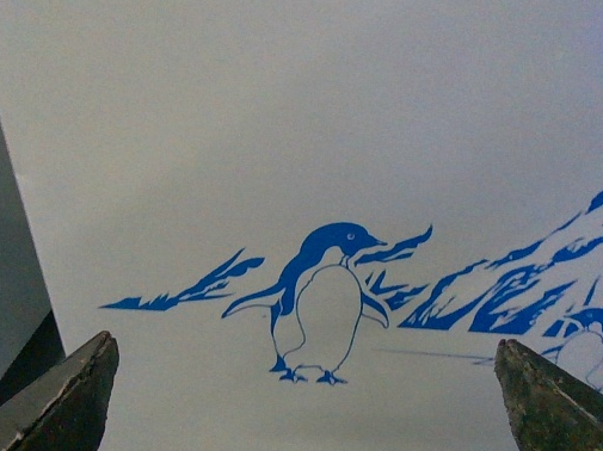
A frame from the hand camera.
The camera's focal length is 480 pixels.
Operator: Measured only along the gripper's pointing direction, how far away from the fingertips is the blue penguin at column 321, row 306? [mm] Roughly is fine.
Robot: 136 millimetres
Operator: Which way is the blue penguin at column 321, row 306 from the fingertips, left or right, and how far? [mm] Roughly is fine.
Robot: right 23 millimetres
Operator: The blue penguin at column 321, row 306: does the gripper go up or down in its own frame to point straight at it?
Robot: down
